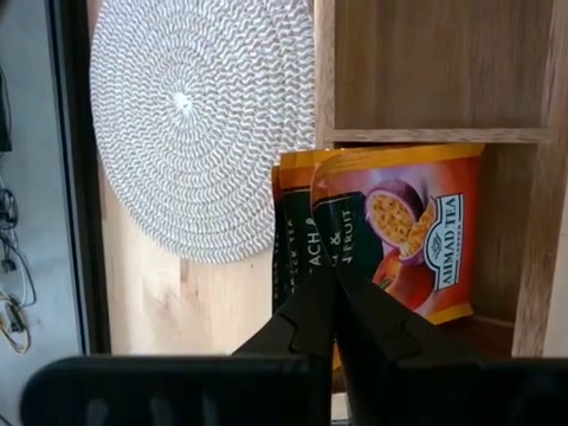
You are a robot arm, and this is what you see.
Of the spot at (x=446, y=204) and the spot at (x=268, y=315), the more distant from the viewpoint is the spot at (x=268, y=315).
Comparing how far the spot at (x=315, y=236) and the spot at (x=91, y=95) are from the camera, the farther is the spot at (x=91, y=95).
For the spot at (x=259, y=124) versus the spot at (x=489, y=215), closer to the camera is the spot at (x=489, y=215).
From where the picture was taken, the orange sachet near (x=406, y=231) is about 0.13 meters away.
The spot at (x=25, y=200) lies at roughly 2.13 meters from the camera.
The straight-line distance between the spot at (x=315, y=236) and the orange sachet near (x=406, y=231) is 0.03 meters.
The distance separating the spot at (x=446, y=204) and the spot at (x=259, y=124) is roughly 0.11 meters.
